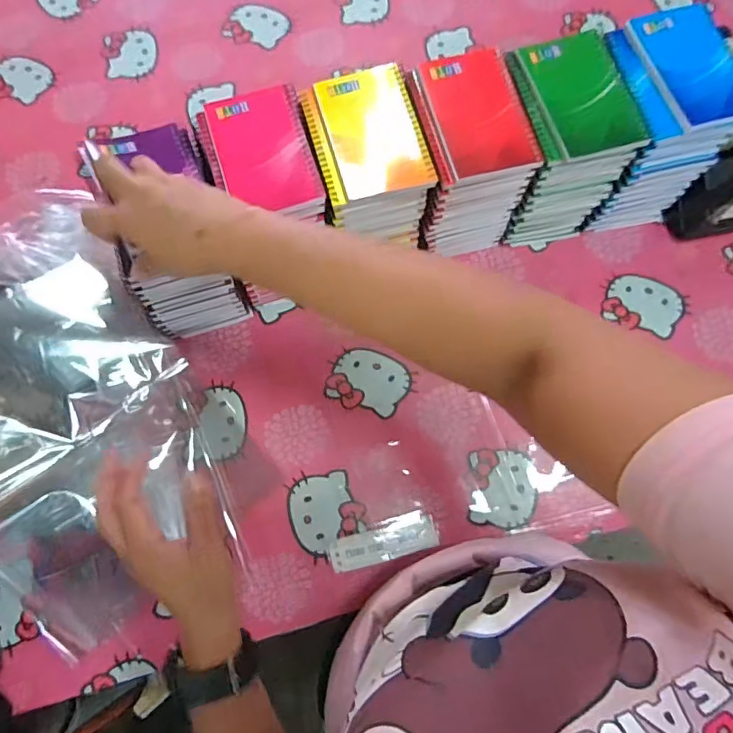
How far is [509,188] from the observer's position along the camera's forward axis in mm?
498

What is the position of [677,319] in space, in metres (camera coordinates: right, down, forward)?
(0.342, -0.050, 0.593)

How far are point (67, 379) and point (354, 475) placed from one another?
30.5 cm

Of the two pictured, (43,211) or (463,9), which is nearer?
(43,211)

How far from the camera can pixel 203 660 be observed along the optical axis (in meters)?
0.340

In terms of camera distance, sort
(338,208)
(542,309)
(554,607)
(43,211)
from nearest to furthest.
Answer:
(554,607)
(542,309)
(338,208)
(43,211)

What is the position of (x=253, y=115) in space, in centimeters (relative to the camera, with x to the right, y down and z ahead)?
(-10.6, -23.0, 47.4)

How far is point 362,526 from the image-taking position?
19.85 inches

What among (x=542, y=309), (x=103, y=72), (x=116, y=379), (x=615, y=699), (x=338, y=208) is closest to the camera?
(x=615, y=699)

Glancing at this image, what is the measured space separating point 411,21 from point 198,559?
72.0 centimetres

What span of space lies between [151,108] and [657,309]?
653 millimetres

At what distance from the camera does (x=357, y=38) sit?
69.7 cm

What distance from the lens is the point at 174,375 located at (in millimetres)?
526

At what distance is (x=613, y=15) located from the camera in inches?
28.57

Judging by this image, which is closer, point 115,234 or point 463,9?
point 115,234

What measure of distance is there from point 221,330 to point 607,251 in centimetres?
45.0

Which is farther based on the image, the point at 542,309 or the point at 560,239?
the point at 560,239

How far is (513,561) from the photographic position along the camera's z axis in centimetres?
37.5

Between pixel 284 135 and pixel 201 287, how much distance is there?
16.2 centimetres

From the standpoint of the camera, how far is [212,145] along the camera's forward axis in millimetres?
461

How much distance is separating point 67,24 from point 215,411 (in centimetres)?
58.5

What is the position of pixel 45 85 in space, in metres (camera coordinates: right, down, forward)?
(-0.416, -0.362, 0.646)

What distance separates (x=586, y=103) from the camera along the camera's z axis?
0.498 meters
